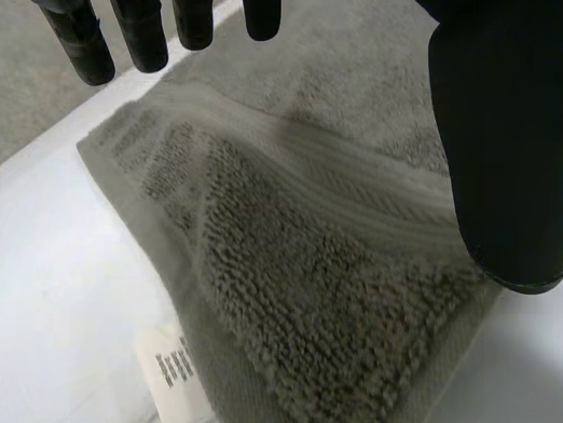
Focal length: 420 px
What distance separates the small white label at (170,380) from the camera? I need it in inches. Its depth is about 5.3 inches.
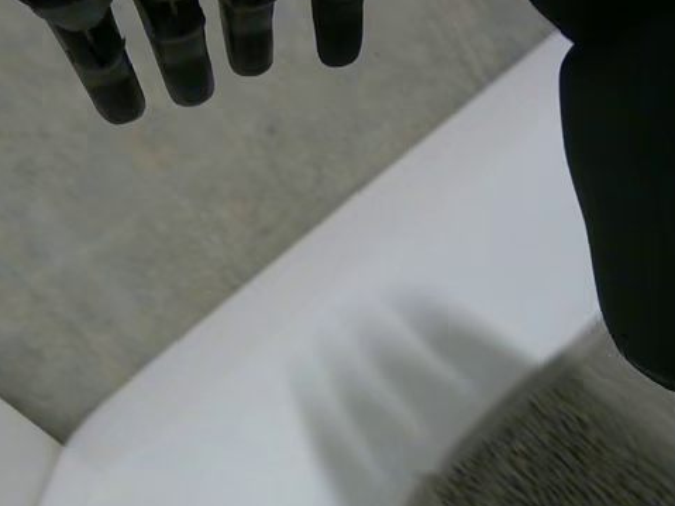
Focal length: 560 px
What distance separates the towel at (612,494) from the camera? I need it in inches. Its depth is about 5.4 inches.
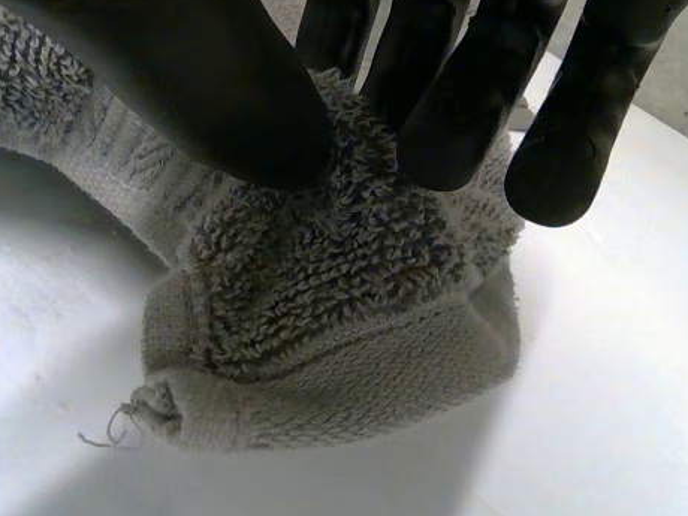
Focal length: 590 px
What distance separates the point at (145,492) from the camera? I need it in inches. Its depth is about 4.6 inches.
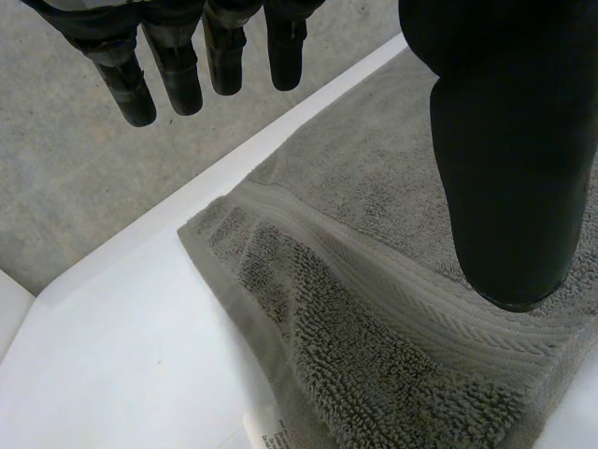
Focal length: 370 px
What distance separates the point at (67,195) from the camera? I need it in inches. Its depth is about 23.5 inches.
